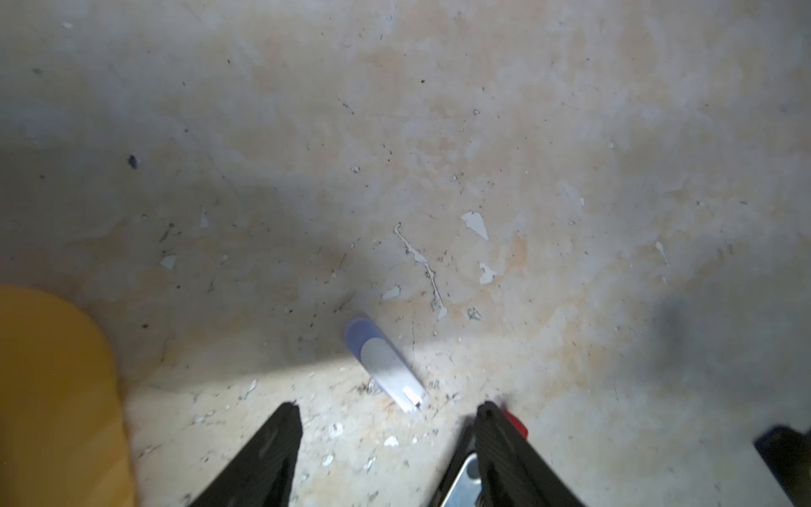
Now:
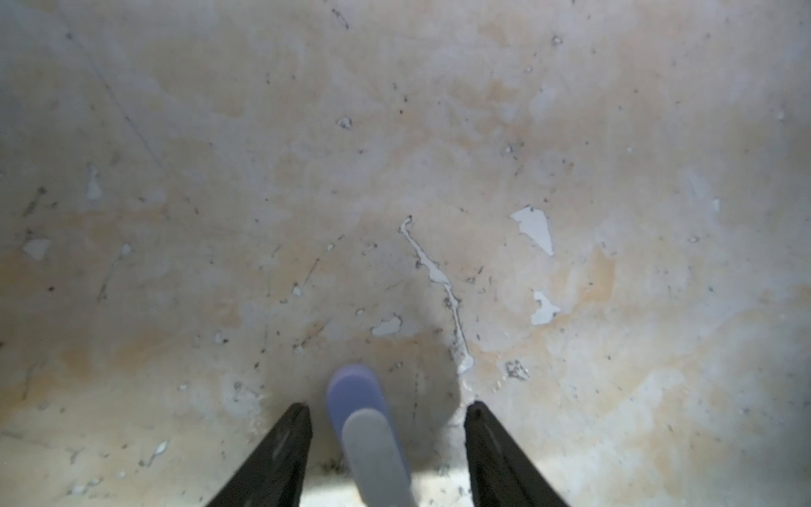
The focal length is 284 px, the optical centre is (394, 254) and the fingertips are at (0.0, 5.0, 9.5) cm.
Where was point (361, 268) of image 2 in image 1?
[372, 257]
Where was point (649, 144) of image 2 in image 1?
[537, 168]
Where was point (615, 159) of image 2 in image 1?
[518, 179]
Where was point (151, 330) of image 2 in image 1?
[243, 308]
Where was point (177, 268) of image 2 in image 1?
[258, 266]
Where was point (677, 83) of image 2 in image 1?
[549, 131]
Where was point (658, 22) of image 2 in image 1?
[534, 97]
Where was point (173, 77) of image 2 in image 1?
[250, 150]
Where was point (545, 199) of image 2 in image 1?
[480, 206]
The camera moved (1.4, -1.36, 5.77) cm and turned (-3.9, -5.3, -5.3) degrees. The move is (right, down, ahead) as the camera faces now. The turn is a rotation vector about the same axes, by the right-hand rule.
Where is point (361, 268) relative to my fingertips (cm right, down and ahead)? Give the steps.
Same point in image 1: (372, 257)
Lens distortion: small
With the camera's turn undone = (372, 257) rotated by (3.9, 5.3, 5.3) degrees = (399, 237)
Parallax in x = 399 − 361 = 38 px
Pixels from centre = 399 − 394 = 5 px
Depth = (focal length × move right − pixels from centre × move ahead) / parallax = (284 × 1.4 − 5 × 5.77) / 38 = (397.6 − 28.85) / 38 = 368.75 / 38 = 9.7 cm
Right of the camera = (x − centre x) × depth / focal length = (361 − 394) × 9.7 / 284 = -1.1 cm
Down from the camera = (y − centre y) × depth / focal length = (268 − 254) × 9.7 / 284 = 0.5 cm
Offset = (right, down, depth) − fingertips = (-1.1, 0.5, 9.7) − (0.0, 5.0, 9.5) = (-1.1, -4.5, 0.2) cm
If I closed now, would that point be between the fingertips? no
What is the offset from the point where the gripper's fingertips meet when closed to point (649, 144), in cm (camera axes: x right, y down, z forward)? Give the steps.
Same point in image 1: (537, 168)
Lens distortion: small
With the camera's turn undone = (537, 168) rotated by (3.9, 5.3, 5.3) degrees = (584, 157)
Parallax in x = 584 − 649 = -65 px
Pixels from centre = 584 − 394 = 190 px
Depth = (focal length × move right − pixels from centre × move ahead) / parallax = (284 × 1.4 − 190 × 5.77) / (-65) = (397.6 − 1096.3) / (-65) = -698.7 / (-65) = 10.7 cm
Right of the camera ≈ 9.6 cm
Down from the camera ≈ -3.9 cm
Offset = (right, down, depth) − fingertips = (9.6, -3.9, 10.7) − (0.0, 5.0, 9.5) = (9.6, -8.9, 1.2) cm
If I closed now, would that point be between the fingertips? no
